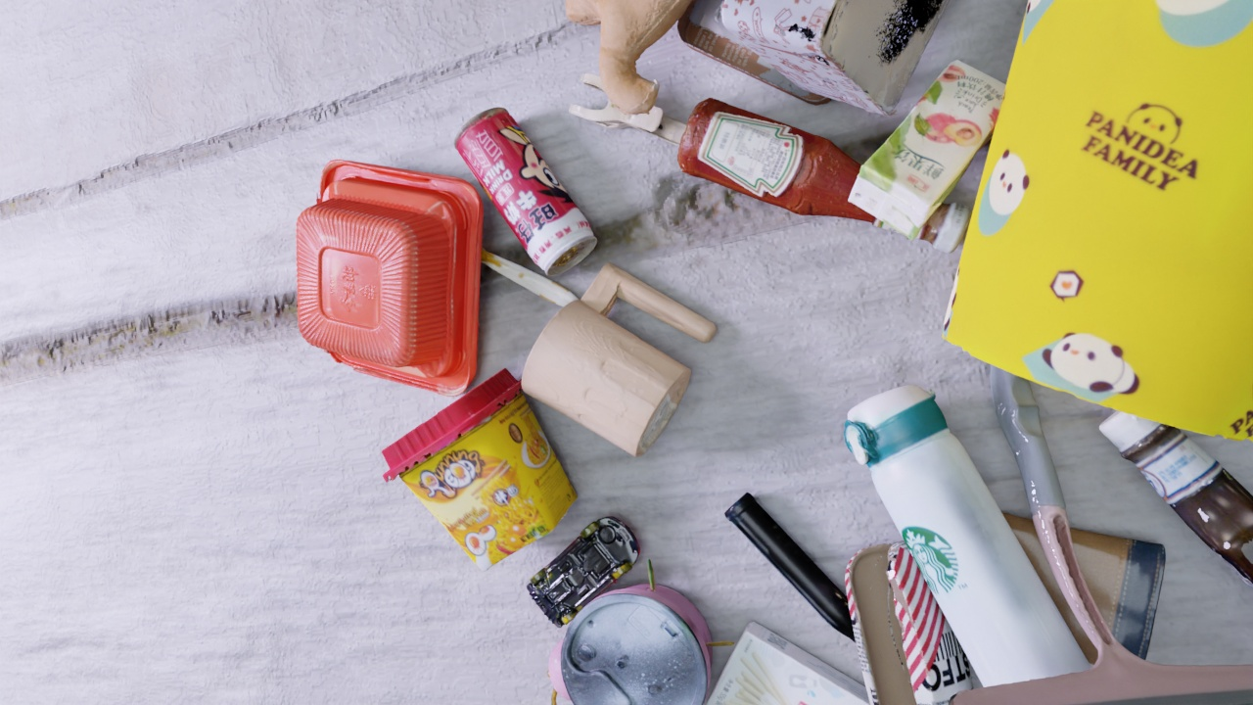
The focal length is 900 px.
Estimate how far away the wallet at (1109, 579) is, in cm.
61.3
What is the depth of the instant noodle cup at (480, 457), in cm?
71.8
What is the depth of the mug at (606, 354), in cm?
69.3
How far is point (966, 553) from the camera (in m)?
0.56
